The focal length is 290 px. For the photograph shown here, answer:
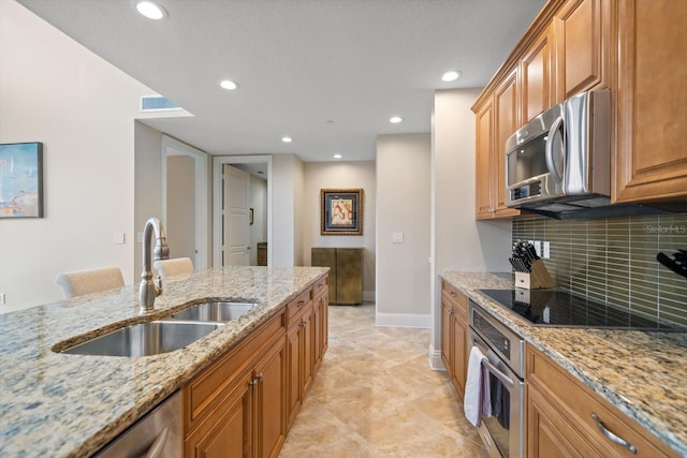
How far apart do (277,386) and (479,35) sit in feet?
7.89

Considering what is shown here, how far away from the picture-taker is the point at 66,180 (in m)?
3.49

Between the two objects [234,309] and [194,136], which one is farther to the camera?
[194,136]

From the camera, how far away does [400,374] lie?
2.55 m

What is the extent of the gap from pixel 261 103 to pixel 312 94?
564mm

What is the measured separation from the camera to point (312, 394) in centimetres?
225

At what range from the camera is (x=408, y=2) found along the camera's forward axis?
5.25 ft

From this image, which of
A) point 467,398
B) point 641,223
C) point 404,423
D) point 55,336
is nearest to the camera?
point 55,336

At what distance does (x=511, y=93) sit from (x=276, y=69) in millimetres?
1688

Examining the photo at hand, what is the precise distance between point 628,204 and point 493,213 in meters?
1.10

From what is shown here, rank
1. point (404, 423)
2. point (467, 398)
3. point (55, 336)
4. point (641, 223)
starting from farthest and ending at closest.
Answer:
1. point (404, 423)
2. point (467, 398)
3. point (641, 223)
4. point (55, 336)

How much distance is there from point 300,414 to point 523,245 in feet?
6.23

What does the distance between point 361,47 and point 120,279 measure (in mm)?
2335

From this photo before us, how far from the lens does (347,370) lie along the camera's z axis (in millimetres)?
2621

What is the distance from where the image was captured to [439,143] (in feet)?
8.70

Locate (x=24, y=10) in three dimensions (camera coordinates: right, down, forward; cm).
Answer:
(-394, -270, 362)

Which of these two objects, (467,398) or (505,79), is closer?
(467,398)

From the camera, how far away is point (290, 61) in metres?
2.16

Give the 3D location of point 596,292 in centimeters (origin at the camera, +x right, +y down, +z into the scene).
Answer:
(134, 34, 156)

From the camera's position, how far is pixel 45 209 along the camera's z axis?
11.5 feet

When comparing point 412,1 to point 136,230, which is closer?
point 412,1

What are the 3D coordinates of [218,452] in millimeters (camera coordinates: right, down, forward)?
(-387, 692, 909)

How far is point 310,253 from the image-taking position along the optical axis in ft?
17.3
